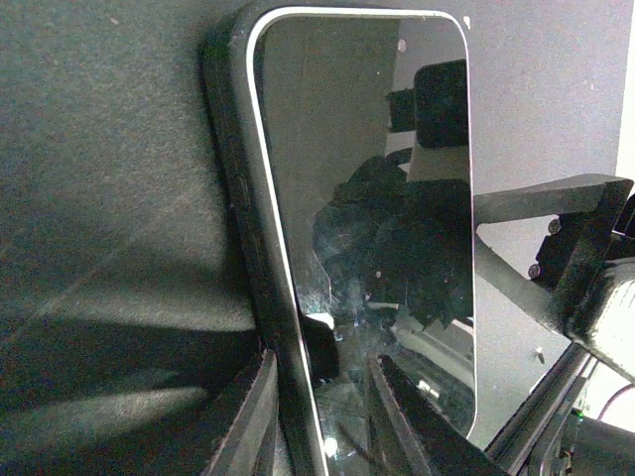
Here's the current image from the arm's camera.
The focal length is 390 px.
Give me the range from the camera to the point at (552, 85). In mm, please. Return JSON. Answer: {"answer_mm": 260}
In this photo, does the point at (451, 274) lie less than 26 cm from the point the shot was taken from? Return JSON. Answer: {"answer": true}
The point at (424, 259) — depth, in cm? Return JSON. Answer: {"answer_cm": 11.3}
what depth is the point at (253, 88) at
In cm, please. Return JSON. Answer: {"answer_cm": 7.2}
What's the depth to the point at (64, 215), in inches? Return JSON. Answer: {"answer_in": 2.5}
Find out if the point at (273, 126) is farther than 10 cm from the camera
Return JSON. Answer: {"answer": false}
